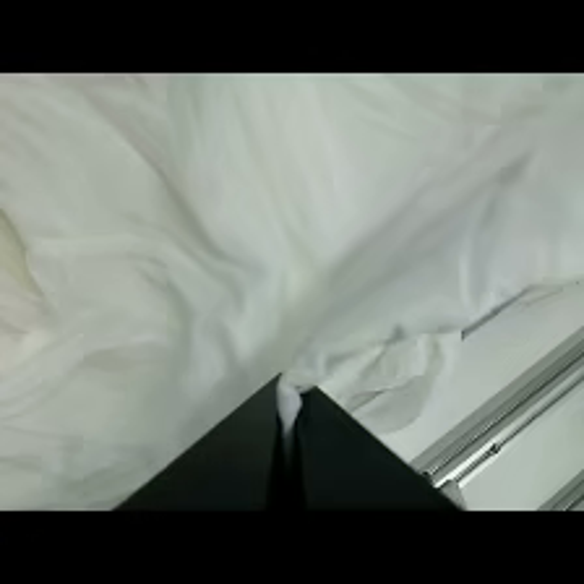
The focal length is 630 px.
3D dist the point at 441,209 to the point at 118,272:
0.207 m
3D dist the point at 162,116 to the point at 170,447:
0.160 m
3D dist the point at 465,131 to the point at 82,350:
0.258 m
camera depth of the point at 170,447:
0.316 m
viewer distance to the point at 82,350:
0.285 m
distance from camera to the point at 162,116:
0.266 m
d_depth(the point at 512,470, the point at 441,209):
0.102 m
